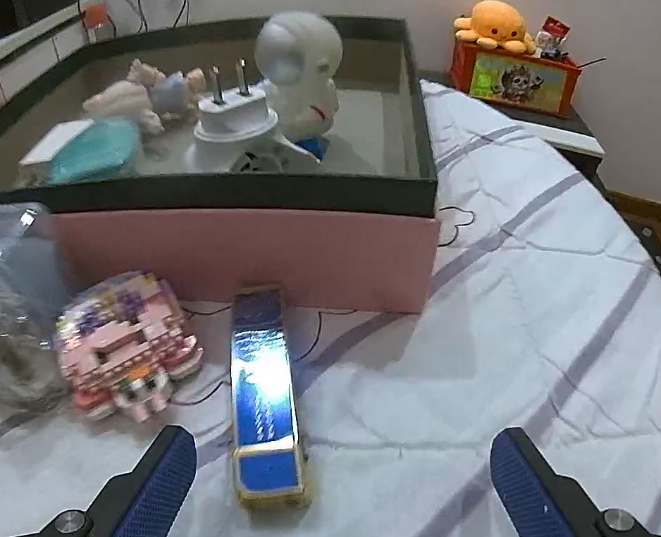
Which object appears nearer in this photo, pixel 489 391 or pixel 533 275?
pixel 489 391

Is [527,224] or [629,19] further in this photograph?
[629,19]

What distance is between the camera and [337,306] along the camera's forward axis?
16.4 centimetres

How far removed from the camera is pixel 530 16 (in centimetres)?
100.9

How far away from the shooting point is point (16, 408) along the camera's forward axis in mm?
134

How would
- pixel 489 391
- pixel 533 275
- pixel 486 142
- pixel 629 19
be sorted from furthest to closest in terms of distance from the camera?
pixel 629 19
pixel 486 142
pixel 533 275
pixel 489 391

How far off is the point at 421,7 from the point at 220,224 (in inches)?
47.67

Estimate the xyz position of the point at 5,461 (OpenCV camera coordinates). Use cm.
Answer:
(-12.3, 6.7, 11.7)

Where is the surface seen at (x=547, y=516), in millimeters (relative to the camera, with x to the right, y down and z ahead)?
(44, 49, 70)

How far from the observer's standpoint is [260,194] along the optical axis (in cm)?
13.4

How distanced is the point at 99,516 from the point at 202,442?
0.063 m

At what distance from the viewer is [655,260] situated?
3.877 ft

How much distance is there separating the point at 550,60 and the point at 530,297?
103.7 cm

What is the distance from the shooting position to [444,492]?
0.113 m

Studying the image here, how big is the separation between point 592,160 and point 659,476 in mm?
1032

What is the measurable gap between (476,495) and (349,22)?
12.22 inches

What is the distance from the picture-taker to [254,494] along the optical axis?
0.342ft

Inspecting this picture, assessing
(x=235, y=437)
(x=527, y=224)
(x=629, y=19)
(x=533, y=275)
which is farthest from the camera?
(x=629, y=19)

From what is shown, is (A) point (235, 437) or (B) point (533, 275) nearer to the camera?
(A) point (235, 437)

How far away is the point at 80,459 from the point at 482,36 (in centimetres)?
112.6

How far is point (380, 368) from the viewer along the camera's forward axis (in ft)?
0.480

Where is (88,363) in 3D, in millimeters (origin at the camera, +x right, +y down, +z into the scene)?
(-82, 30, 127)

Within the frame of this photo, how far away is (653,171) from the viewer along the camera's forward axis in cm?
124.5
